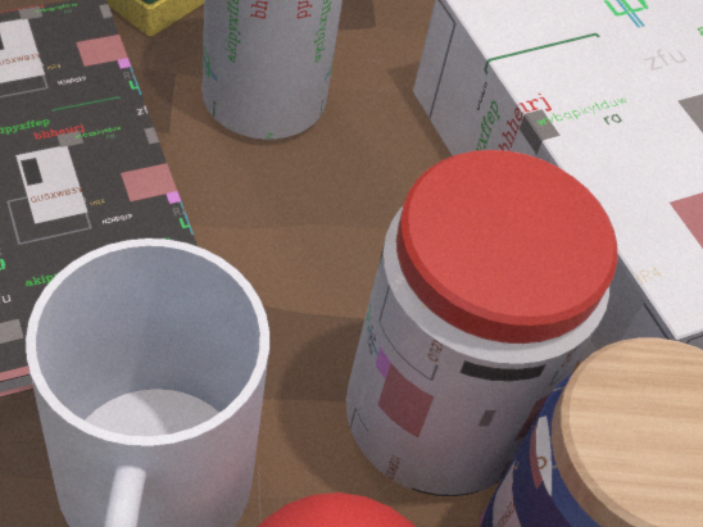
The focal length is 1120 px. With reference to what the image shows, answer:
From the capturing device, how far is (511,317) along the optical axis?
347mm

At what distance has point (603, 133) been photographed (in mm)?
481

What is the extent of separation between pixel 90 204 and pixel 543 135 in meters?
0.20

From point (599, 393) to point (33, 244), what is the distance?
254 millimetres

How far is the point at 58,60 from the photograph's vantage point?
54.5 centimetres

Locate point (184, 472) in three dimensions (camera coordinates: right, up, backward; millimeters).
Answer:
(-54, -67, -356)

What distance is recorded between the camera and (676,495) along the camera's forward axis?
0.34 metres

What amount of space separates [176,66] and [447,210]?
0.25m

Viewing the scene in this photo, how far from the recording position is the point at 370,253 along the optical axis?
51.7 cm

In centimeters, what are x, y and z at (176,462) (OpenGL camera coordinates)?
(-5.5, -6.2, -34.8)

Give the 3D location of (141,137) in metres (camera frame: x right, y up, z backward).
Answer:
(-0.099, 0.059, -0.523)

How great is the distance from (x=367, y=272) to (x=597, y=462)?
19.2 cm

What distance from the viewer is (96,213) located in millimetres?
494

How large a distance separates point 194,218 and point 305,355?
0.288 feet

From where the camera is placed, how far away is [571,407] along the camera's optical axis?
1.147 feet

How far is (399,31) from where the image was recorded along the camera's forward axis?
605 mm

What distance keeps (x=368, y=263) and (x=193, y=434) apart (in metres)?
0.19

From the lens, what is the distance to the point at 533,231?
36.7cm
